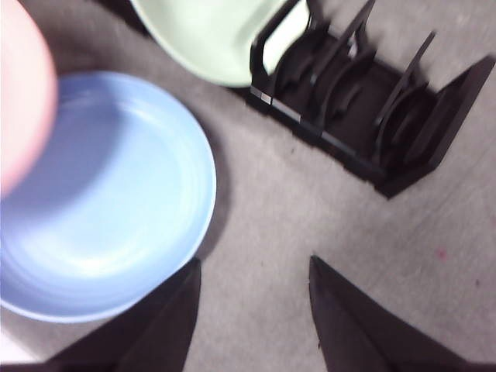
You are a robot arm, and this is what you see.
Lateral offset, tool tip to the black plastic slotted dish rack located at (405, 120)?
14.4 centimetres to the right or so.
Lateral offset, tool tip to the blue plate located at (109, 215)?
12.0 centimetres to the left or so.
Lateral offset, tool tip to the pink plate located at (28, 71)?
16.7 centimetres to the left or so.
Give the along-axis distance from the fingertip plane to the blue plate located at (109, 215).
15.7 centimetres along the approach axis.
In the wrist camera's image, what's the vertical gap between the pink plate located at (28, 71) and the gripper's pointing direction?
Go 5.7 centimetres up.
what's the forward distance to the pink plate located at (28, 71) from the fingertips along the approach axis
16.7 centimetres along the approach axis.
